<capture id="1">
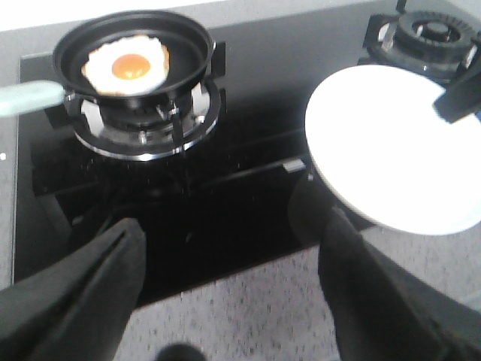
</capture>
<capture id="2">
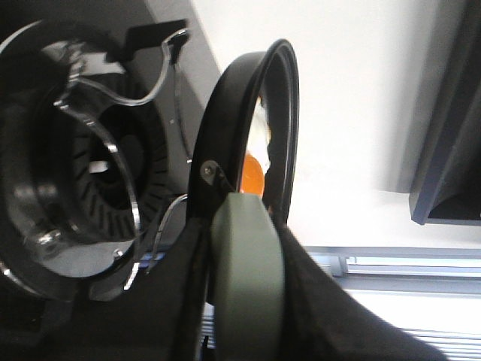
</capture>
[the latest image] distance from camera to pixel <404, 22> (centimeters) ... 44.5
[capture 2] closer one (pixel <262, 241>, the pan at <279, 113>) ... pixel <262, 241>
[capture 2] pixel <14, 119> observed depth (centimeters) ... 18.5
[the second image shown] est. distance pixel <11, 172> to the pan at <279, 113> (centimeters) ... 17.0
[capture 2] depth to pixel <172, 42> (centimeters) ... 25.5
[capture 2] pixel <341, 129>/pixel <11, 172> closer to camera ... pixel <11, 172>
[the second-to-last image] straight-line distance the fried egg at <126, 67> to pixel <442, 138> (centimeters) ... 32.0
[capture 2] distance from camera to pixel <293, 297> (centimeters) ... 8.0
